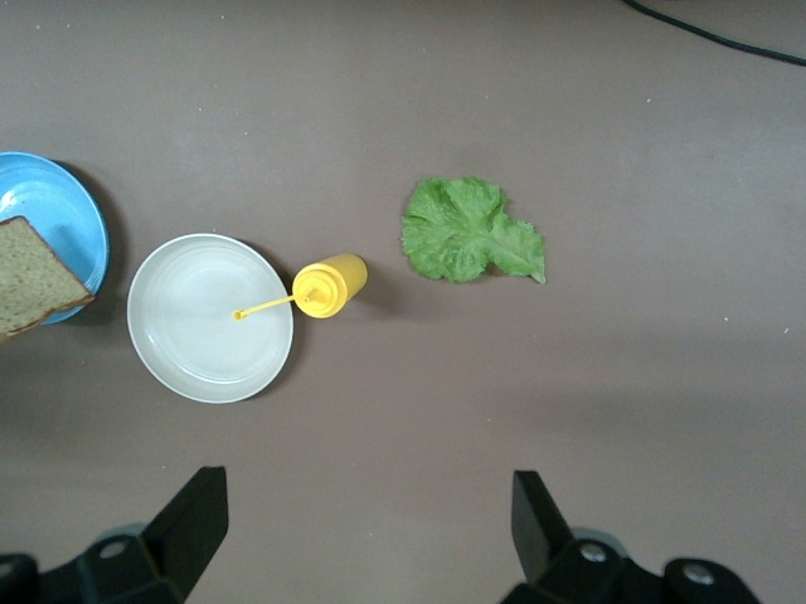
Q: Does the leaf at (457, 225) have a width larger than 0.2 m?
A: No.
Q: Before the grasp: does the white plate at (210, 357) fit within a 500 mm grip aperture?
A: Yes.
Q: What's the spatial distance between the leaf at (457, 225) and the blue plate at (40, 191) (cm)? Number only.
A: 48.3
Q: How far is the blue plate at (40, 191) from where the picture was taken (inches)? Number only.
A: 22.0
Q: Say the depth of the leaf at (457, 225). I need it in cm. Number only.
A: 52.4
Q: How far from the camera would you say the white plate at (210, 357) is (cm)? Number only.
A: 58.1
